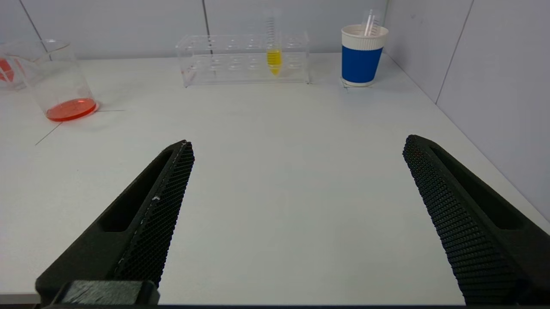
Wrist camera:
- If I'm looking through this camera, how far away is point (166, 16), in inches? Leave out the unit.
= 24.6
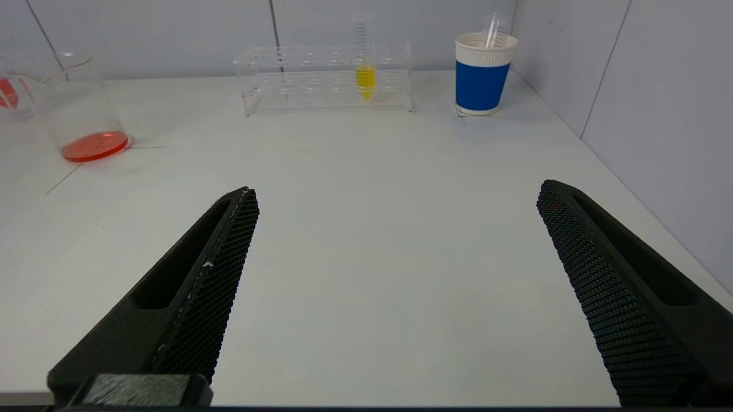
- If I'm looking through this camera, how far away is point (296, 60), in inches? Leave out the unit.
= 26.2
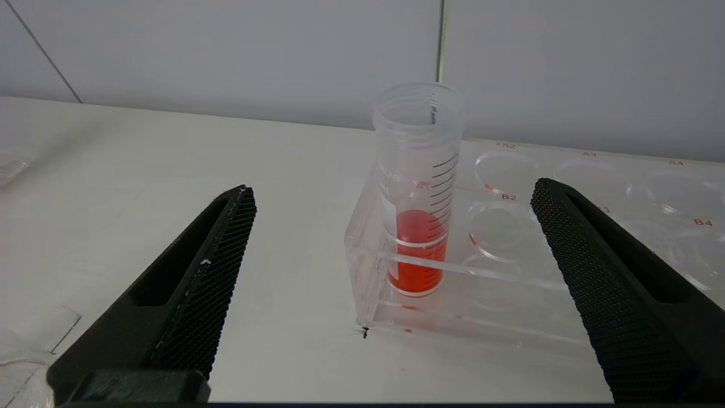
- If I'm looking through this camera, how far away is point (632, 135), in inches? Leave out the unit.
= 11.1
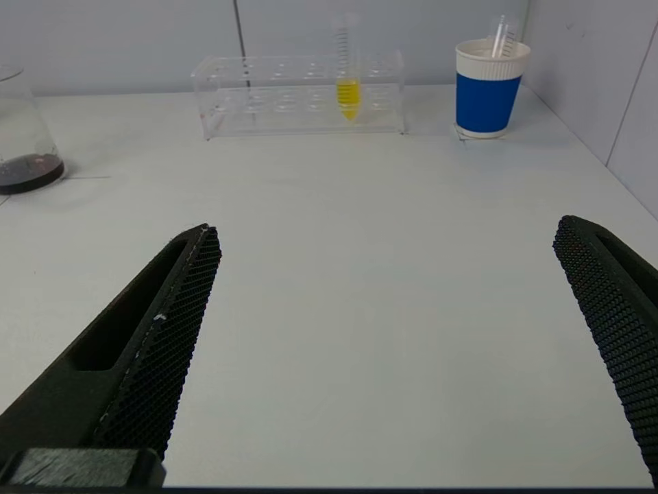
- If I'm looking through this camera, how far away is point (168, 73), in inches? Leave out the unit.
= 26.9
